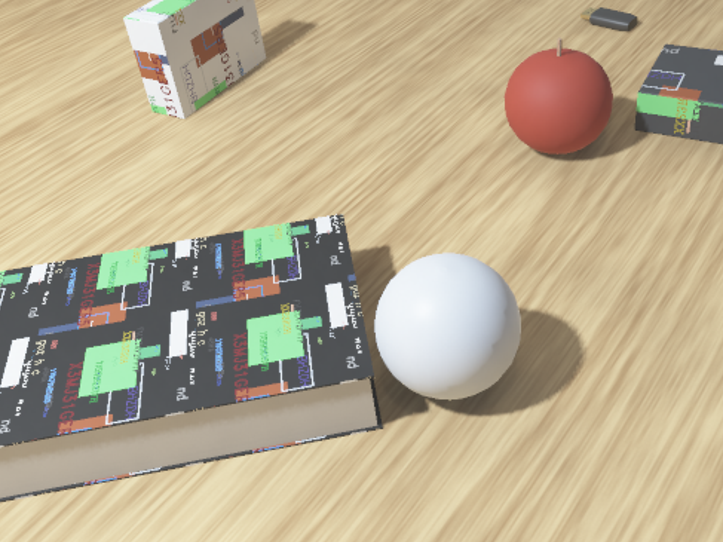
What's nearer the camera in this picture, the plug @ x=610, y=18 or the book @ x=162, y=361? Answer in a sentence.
It's the book.
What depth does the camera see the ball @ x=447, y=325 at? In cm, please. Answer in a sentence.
The depth is 34.1 centimetres.
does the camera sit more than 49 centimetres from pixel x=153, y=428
no
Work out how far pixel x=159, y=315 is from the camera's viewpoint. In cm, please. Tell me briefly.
Somewhere near 39.9 centimetres.
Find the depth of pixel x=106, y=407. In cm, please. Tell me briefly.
Looks like 35.9 centimetres.
